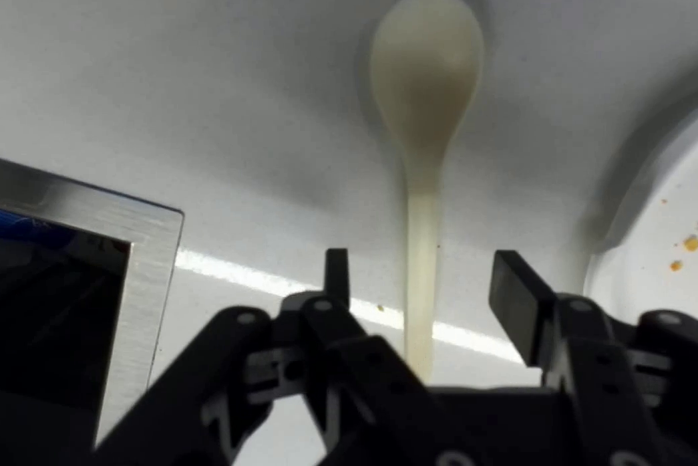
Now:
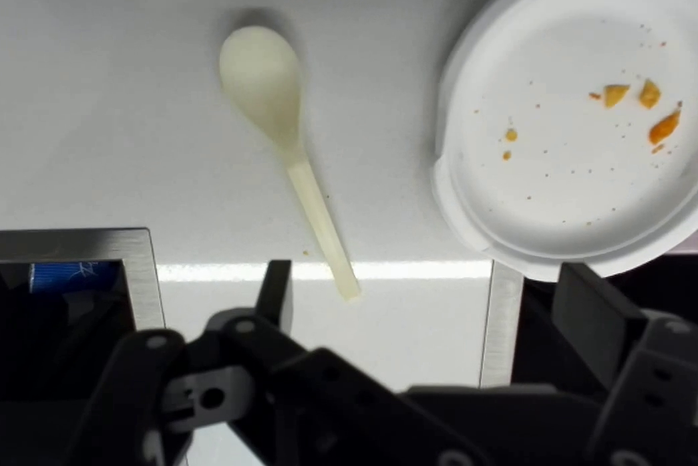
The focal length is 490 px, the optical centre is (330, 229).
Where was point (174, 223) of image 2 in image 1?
[222, 217]
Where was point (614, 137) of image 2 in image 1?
out of view
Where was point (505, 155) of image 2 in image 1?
[674, 265]
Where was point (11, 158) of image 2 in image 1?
[21, 54]
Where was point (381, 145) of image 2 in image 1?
[532, 203]
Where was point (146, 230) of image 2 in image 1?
[180, 214]
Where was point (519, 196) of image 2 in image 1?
hidden
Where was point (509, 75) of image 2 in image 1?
out of view
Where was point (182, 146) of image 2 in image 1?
[274, 118]
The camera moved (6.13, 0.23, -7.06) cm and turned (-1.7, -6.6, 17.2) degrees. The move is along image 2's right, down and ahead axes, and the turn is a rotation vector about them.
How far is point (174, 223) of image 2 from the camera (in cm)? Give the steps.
Match in image 1: (222, 217)
Lens distortion: small
With the camera's turn undone = (222, 217) rotated by (1.7, 6.6, -17.2) degrees = (278, 227)
Parallax in x = 278 - 174 = 104 px
Pixels from centre = 278 - 330 = -52 px
Depth = (focal length * move right - pixels from centre * move ahead) / parallax = (490 * 6.13 - (-52) * (-7.06)) / 104 = (3003.7 - 367.12) / 104 = 2636.58 / 104 = 25.4 cm
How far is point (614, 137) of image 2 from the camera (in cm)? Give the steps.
Match in image 1: out of view, so can't triangulate
Estimated depth: about 23.5 cm
